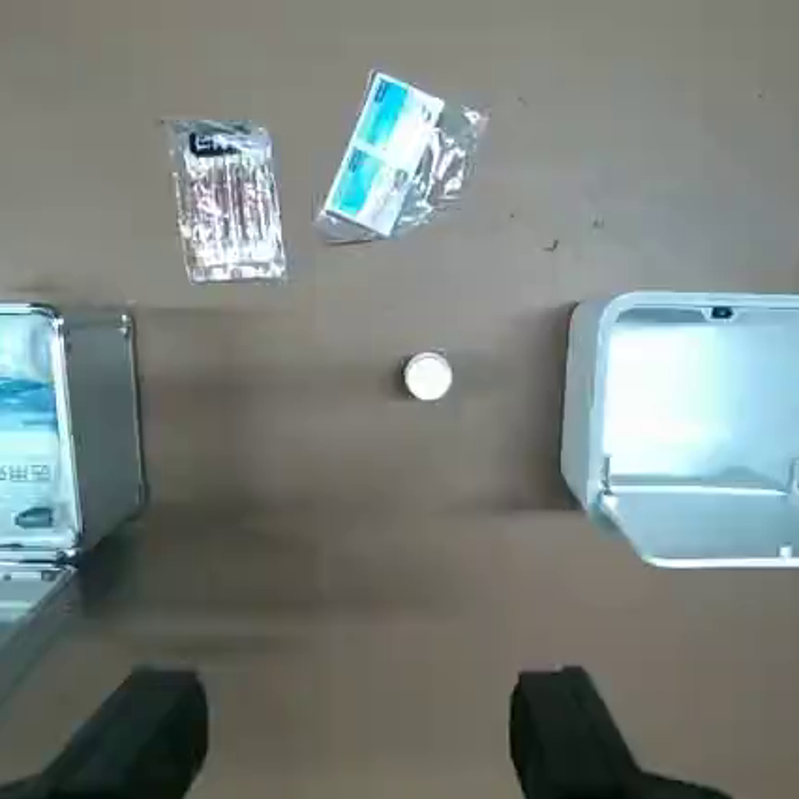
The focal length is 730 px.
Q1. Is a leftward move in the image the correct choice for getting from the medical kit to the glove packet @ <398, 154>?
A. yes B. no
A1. B. no

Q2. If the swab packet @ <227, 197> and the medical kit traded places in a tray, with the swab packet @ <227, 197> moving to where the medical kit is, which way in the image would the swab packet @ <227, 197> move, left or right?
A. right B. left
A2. B. left

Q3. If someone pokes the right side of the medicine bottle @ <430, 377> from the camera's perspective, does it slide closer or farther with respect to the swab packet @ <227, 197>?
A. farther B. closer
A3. B. closer

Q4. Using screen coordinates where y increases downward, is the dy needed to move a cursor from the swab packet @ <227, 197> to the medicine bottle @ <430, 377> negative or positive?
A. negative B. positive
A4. B. positive

